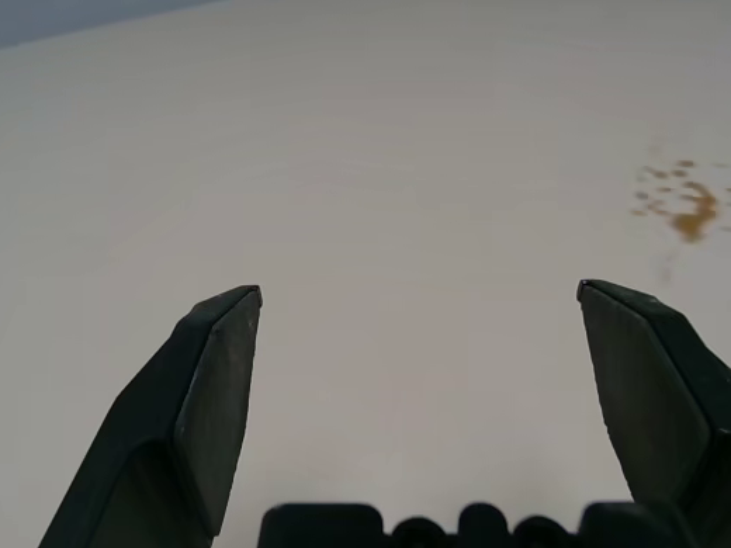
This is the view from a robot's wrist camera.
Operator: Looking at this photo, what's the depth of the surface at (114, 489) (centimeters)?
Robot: around 7.0 centimeters
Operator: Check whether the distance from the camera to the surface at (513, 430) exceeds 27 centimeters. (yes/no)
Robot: no
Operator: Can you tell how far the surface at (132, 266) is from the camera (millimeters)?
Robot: around 321 millimeters
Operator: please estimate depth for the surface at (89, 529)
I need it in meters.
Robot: around 0.065 meters
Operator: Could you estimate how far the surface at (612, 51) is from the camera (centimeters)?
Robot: around 58.8 centimeters
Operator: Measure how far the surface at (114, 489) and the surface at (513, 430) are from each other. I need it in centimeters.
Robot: around 17.6 centimeters
